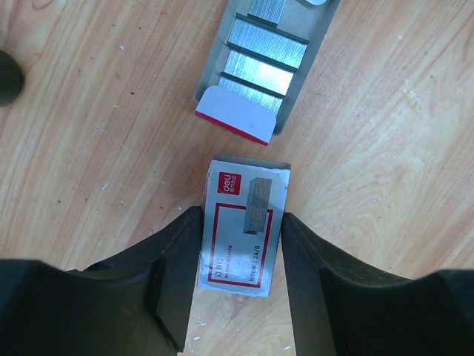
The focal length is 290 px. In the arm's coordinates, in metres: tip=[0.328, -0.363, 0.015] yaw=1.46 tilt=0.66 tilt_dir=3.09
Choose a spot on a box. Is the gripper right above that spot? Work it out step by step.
Box: at (247, 188)
Spot straight below the gripper: (240, 216)
Offset right in the picture ≈ 0.004 m
Offset up in the picture ≈ 0.019 m
Picture right, in the arm's axes = (cos(yaw), sin(yaw)) = (cos(1.46), sin(1.46)) = (0.111, 0.994)
Picture up, in the arm's axes = (-sin(yaw), cos(yaw)) = (-0.994, 0.111)
Move = offset right * picture right + offset up * picture up = 0.004 * (0.111, 0.994) + 0.019 * (-0.994, 0.111) = (-0.018, 0.006) m
Target = tip + move = (0.328, -0.363) + (-0.018, 0.006) = (0.310, -0.357) m
Length of the move = sqrt((-0.018)^2 + 0.006^2) = 0.019 m
Lined up (within 0.02 m)? 0.019 < 0.02, so yes
